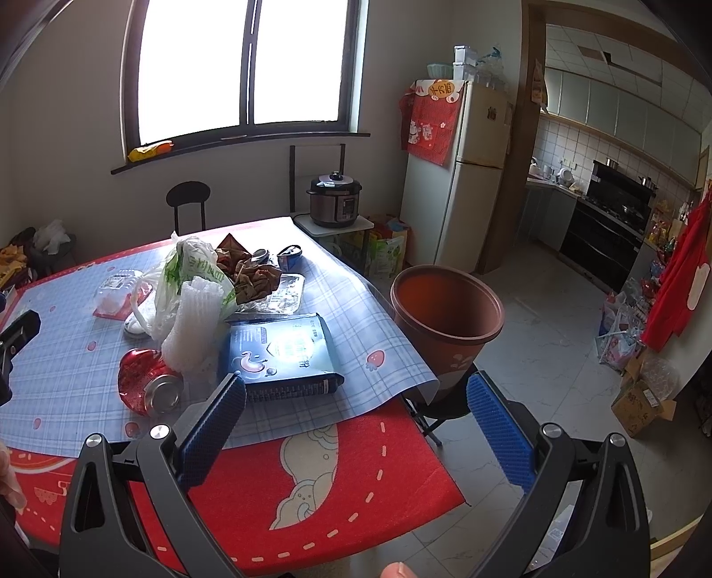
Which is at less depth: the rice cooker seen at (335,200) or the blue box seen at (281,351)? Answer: The blue box
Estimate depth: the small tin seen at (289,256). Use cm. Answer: 52.6 cm
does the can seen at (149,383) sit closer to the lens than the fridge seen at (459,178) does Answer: Yep
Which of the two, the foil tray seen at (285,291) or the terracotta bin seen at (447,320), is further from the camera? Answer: The terracotta bin
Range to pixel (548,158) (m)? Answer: 2.582 m
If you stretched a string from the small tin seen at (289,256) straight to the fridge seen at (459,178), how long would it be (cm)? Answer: 127.2 cm
